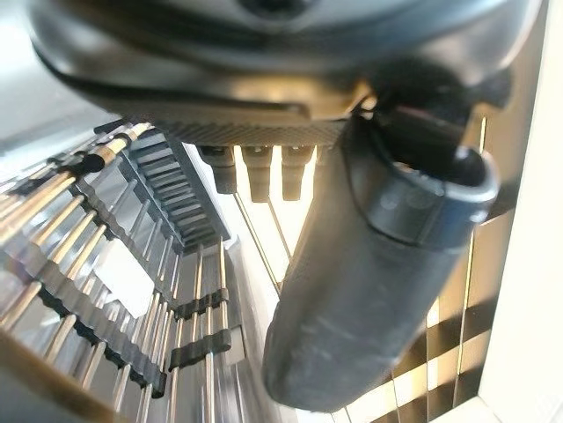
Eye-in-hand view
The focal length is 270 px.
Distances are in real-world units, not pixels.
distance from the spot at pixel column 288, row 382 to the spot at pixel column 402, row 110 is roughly 7 cm
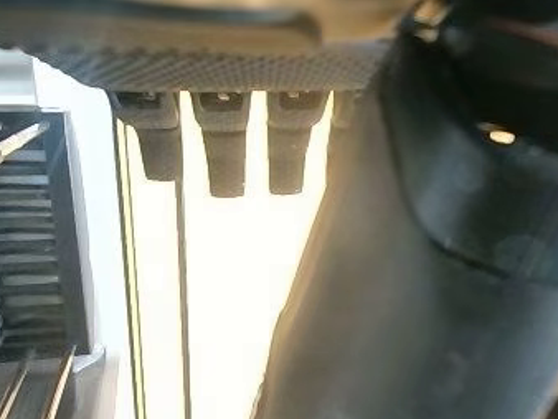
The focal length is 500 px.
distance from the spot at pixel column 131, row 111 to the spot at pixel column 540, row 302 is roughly 10 cm
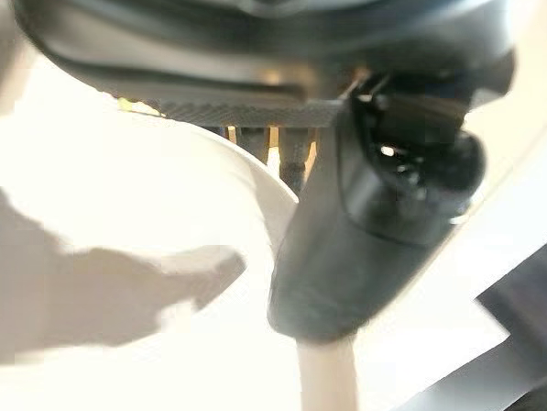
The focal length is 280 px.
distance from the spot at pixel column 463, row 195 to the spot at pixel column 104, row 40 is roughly 6 cm
